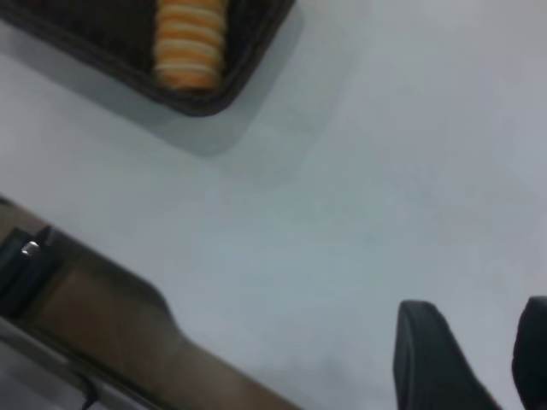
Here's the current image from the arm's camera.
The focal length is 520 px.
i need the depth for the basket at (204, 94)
It's roughly 0.407 meters from the lens.
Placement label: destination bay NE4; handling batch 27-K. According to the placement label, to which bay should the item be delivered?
Bay NE4
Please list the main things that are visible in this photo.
The photo shows a tabletop, a dark basket or tray holding a striped bread-like item, two gripper fingers, and part of the area below the table edge.
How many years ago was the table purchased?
The photo does not show when the table was purchased, so this cannot be determined.
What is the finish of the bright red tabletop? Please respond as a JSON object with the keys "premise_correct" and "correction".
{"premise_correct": false, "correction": "The tabletop is not bright red; it is white or pale grey."}
